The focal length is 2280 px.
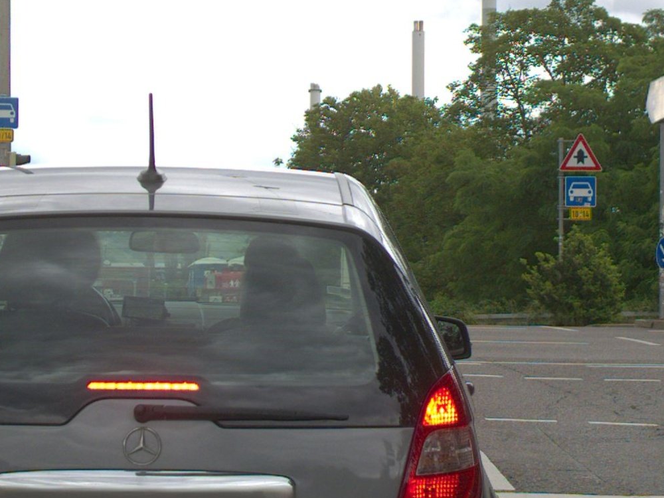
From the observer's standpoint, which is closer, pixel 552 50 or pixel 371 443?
pixel 371 443

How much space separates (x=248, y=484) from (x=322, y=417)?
0.26 m

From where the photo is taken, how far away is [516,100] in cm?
7538

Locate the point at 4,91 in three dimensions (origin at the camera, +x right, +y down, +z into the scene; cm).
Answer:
(-624, -298, 4314)

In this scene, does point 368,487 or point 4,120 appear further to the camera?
point 4,120

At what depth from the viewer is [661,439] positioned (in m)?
15.0

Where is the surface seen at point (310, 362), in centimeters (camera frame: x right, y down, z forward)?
(-5, 27, 550)

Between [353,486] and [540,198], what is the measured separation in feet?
186

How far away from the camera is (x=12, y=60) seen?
43.6m

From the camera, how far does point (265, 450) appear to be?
5.06 m

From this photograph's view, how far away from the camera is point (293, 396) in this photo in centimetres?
545

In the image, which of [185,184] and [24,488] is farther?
[185,184]

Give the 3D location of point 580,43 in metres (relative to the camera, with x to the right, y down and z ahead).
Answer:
(8.45, -6.95, 77.67)

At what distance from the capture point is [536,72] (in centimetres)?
7418

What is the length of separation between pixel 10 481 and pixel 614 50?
68299 millimetres

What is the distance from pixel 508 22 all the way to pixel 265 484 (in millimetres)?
72526

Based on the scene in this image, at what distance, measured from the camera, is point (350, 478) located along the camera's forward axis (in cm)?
509

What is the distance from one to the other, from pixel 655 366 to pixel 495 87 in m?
53.3

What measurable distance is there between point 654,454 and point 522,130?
59920 millimetres

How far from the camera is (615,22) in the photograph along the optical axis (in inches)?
2994

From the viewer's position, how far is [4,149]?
43.3 m

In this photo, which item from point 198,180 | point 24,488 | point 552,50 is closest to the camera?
point 24,488

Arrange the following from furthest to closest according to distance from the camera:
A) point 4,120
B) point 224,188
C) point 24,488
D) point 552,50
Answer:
point 552,50, point 4,120, point 224,188, point 24,488
